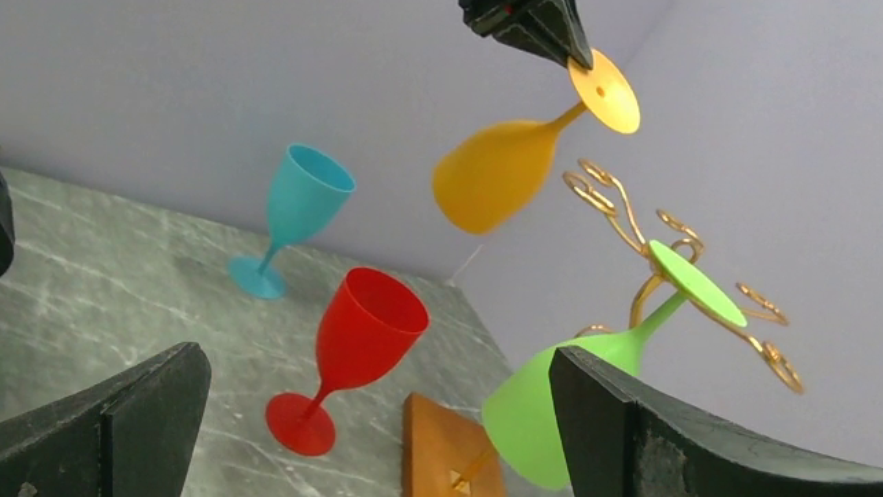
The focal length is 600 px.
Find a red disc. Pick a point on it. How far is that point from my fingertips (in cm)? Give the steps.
Where the fingertips would meet: at (377, 360), depth: about 14.9 cm
Red disc: at (306, 433), depth: about 56.7 cm
Forward = object depth - fingertip depth = 56.7 - 14.9 = 41.8 cm
Right of the fingertips: about -8.4 cm
Down from the fingertips: about 12.2 cm
Straight-line distance = sqrt(forward^2 + right^2 + down^2) = sqrt(41.8^2 + (-8.4)^2 + 12.2^2) = 44.3 cm
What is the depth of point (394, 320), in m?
0.541
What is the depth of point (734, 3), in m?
0.793
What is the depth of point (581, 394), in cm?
12.5
